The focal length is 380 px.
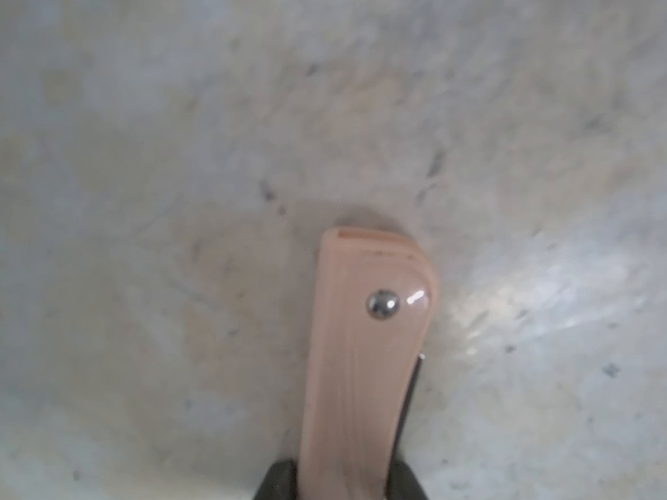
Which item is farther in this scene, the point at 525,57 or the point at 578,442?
the point at 578,442

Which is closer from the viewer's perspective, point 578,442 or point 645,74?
point 645,74

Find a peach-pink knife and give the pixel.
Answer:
[364, 349]

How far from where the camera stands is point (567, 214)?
0.069 m

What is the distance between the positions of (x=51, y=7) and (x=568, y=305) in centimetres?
10.1

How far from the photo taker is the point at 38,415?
0.084 metres

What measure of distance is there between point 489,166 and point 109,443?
10.0cm

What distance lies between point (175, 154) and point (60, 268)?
33 millimetres

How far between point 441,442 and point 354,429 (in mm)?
24

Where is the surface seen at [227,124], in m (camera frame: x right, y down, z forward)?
(-0.018, -0.019, 0.063)

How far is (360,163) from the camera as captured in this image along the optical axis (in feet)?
0.214

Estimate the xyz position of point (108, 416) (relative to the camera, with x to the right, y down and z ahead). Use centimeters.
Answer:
(-5.2, 3.6, 8.4)

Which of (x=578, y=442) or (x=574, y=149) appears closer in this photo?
(x=574, y=149)

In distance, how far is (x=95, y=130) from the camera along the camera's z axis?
63 millimetres

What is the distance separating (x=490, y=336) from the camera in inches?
3.04

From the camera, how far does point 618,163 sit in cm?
6.6

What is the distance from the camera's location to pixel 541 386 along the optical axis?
0.268 ft

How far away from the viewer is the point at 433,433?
8.6 centimetres
